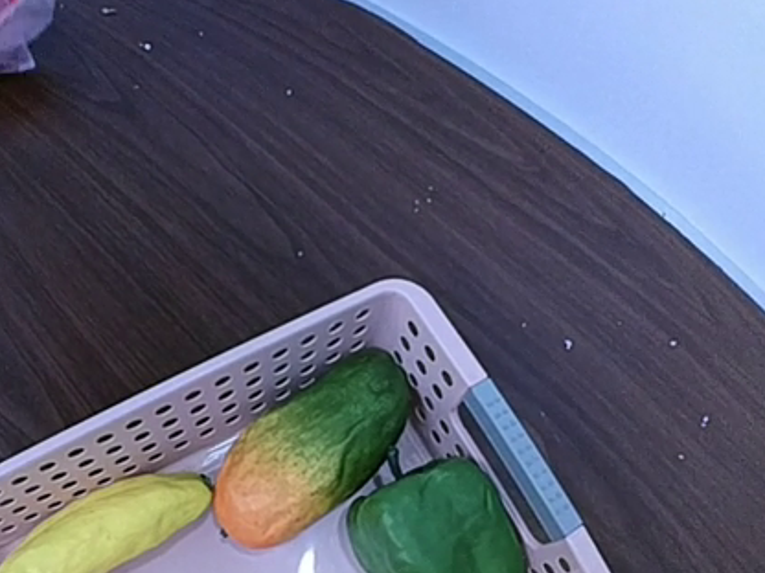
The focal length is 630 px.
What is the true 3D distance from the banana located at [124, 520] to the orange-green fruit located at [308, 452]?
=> 3.5 inches
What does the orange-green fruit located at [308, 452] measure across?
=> 2.1 inches
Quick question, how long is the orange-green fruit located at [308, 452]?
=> 4.4 inches
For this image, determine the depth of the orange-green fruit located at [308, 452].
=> 11.1 inches
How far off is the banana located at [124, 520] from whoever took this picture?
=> 10.2 inches
